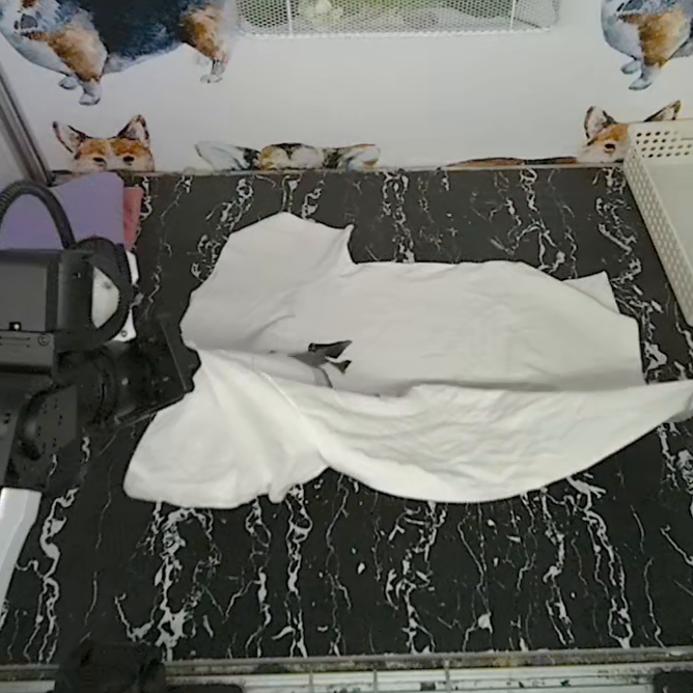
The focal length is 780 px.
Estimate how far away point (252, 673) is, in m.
0.806
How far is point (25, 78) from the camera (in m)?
1.116
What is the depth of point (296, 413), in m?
0.748
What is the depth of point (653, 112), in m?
1.211
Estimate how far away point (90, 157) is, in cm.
125.9
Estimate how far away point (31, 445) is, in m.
0.433
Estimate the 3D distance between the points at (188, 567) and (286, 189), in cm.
57.3
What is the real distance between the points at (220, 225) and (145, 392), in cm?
60.9
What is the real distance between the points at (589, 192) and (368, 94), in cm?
37.9
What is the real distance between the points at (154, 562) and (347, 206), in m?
0.568
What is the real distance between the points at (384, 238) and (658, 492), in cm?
50.4
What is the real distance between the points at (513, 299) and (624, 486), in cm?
29.9
